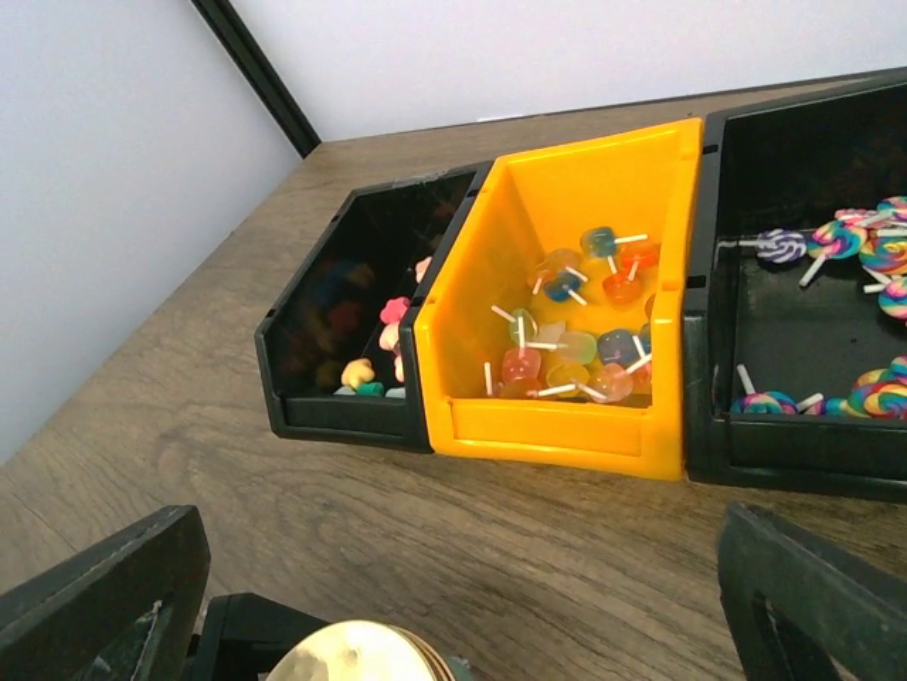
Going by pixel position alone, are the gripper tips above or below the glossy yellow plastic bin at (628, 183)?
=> below
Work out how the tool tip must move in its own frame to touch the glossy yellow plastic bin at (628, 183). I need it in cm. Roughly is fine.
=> 10 right; 2 up; 26 forward
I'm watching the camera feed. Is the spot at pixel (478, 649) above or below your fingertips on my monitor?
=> below
